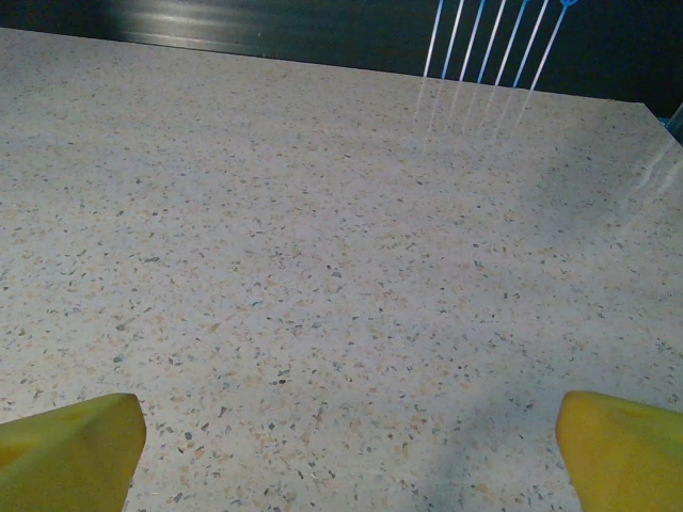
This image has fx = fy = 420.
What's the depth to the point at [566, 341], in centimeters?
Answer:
21.4 centimeters
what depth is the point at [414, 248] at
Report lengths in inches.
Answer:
9.9 inches
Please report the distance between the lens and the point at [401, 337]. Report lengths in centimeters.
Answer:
20.8 centimeters
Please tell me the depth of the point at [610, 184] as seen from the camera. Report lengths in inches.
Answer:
12.6 inches
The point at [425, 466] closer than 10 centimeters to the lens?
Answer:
no
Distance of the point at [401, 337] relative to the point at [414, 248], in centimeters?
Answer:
6.5 centimeters
